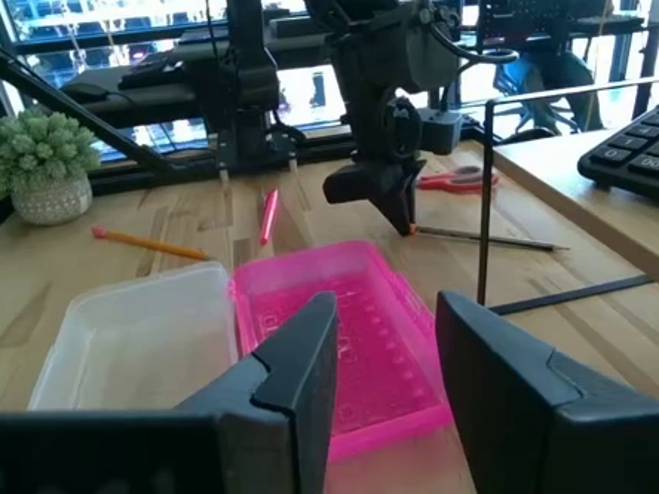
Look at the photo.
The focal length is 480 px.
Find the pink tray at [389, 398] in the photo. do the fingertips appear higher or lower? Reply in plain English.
The fingertips are higher in the photo.

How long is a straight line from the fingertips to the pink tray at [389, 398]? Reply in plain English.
Estimated at 243 millimeters.

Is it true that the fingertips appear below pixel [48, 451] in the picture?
No.

